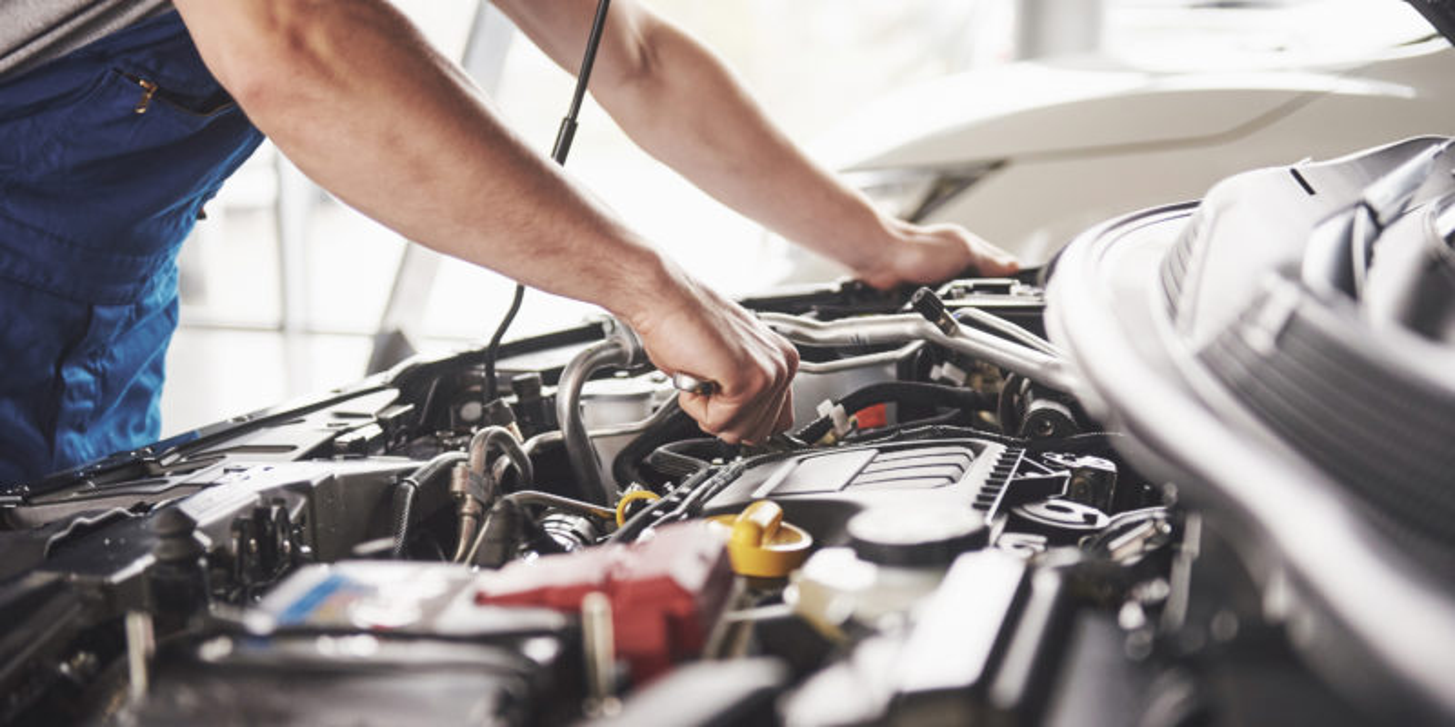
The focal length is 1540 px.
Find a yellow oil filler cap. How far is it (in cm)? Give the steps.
Location: (764, 540)
Opposite edges: (713, 517), (806, 558)
Span in the image = sqrt((806 - 713)^2 + (558 - 517)^2) = 102 px
Physical span: about 7.8 cm
Depth = focal length * physical span / span in the image = 1540 * 7.8 / 102 = 117.8 cm
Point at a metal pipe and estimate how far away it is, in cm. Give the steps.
Location: (923, 331)
Opposite edges: (759, 317), (1064, 364)
Span in the image = sqrt((1064 - 759)^2 + (364 - 317)^2) = 309 px
Physical span: about 33.4 cm
Depth = focal length * physical span / span in the image = 1540 * 33.4 / 309 = 166.5 cm
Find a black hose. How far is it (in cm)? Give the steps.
Location: (899, 397)
Opposite edges: (799, 429), (988, 397)
Span in the image = sqrt((988 - 799)^2 + (429 - 397)^2) = 192 px
Physical span: about 21.1 cm
Depth = focal length * physical span / span in the image = 1540 * 21.1 / 192 = 169.2 cm
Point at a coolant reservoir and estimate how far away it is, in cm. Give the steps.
Location: (883, 566)
Opposite edges: (795, 611), (981, 517)
Span in the image = sqrt((981 - 795)^2 + (611 - 517)^2) = 208 px
Physical span: about 14.8 cm
Depth = focal length * physical span / span in the image = 1540 * 14.8 / 208 = 109.6 cm
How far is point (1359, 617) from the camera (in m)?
0.820
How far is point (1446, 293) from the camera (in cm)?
114.4
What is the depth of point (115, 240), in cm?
182.9
